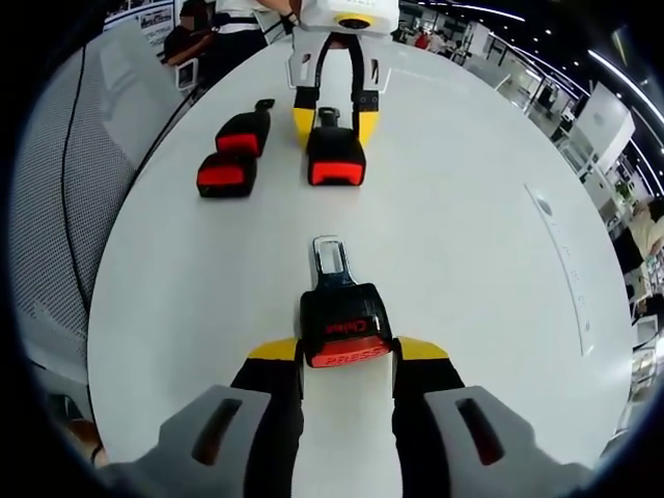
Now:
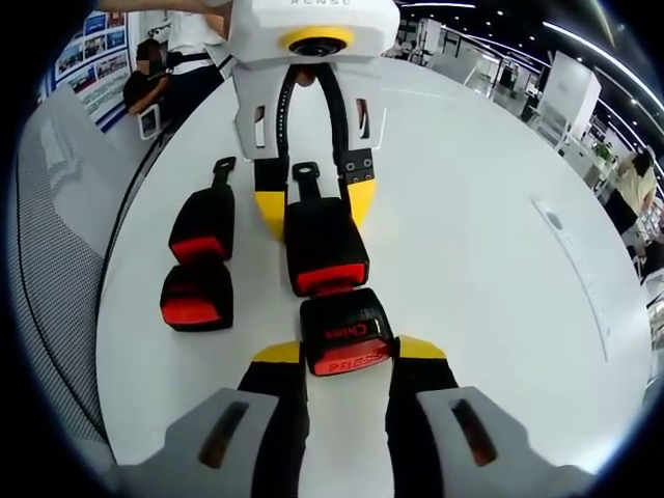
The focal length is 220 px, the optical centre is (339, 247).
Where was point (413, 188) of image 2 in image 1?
[414, 143]
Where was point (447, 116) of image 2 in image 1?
[465, 106]
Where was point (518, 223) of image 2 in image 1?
[505, 195]
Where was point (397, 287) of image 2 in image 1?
[383, 196]
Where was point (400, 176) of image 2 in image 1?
[406, 134]
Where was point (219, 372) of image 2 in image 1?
[227, 227]
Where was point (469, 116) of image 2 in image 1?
[487, 112]
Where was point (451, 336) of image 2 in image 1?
[422, 242]
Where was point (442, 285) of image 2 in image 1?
[421, 206]
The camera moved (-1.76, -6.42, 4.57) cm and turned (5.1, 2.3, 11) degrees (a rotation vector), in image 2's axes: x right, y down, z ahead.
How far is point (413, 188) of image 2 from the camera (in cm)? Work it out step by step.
Same point in image 1: (414, 143)
Lens distortion: too large to triangulate
Depth by eye ~ 22.3 cm
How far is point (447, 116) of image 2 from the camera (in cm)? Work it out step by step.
Same point in image 1: (465, 106)
Lens distortion: too large to triangulate
Depth by eye ~ 37.2 cm
